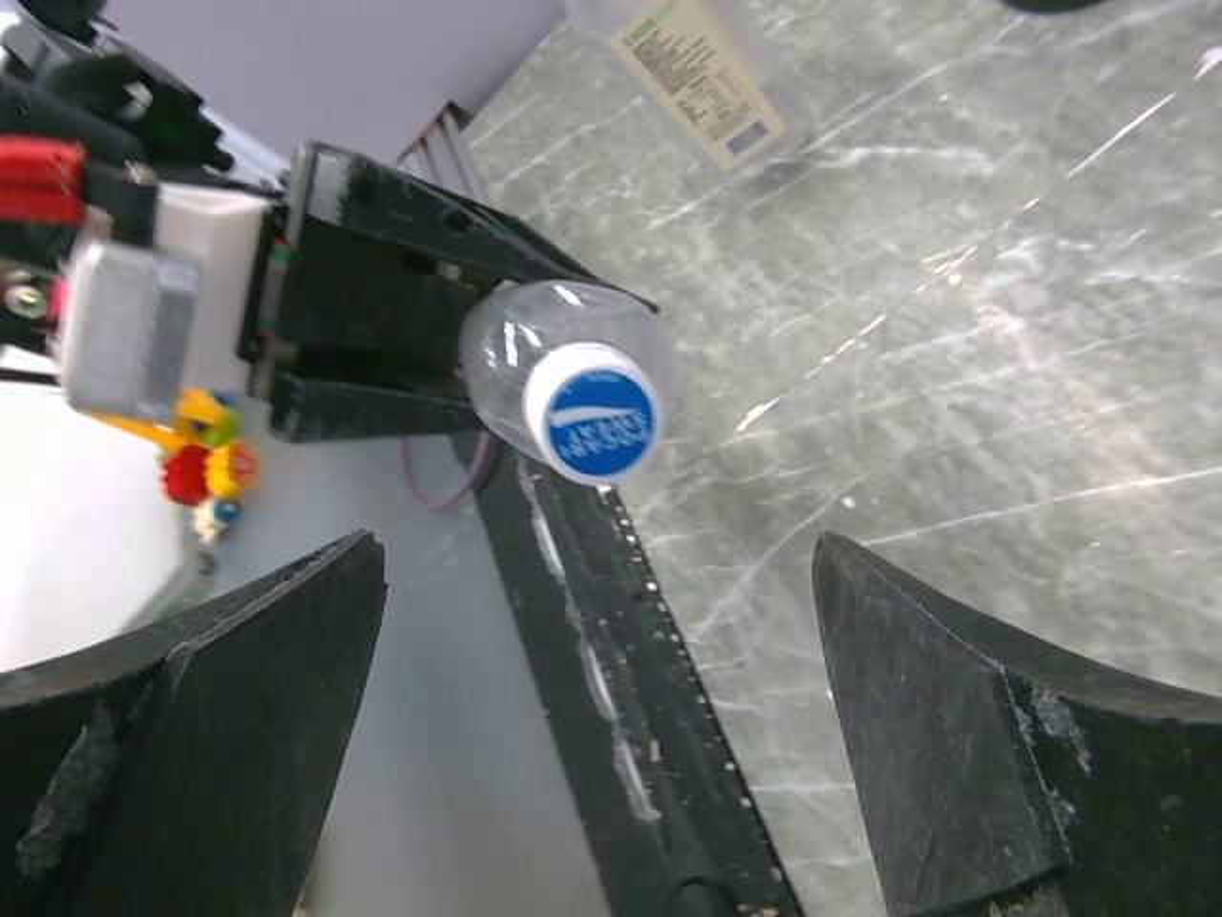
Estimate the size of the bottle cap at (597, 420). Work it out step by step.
Actual size ≈ 3.3 cm
Opposite edges: (547, 355), (635, 468)
Size in pixels = sqrt((635 - 547)^2 + (468 - 355)^2) = 143 px
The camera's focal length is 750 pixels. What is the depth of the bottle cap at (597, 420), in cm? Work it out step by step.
Depth = focal length * actual size / size in pixels = 750 * 3.3 / 143 = 17.3 cm
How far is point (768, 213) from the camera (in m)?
0.525
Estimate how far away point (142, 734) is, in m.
0.076
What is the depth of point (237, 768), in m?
0.094
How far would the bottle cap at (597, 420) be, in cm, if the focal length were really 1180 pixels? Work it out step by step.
Depth = focal length * actual size / size in pixels = 1180 * 3.3 / 143 = 27.2 cm
